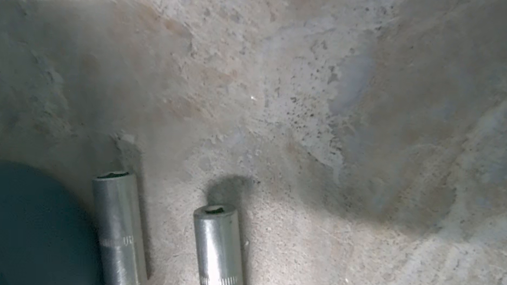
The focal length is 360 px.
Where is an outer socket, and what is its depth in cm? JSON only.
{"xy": [218, 234], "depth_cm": 12.8}
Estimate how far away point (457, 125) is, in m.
0.120
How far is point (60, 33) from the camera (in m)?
0.140
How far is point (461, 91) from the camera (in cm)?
11.8
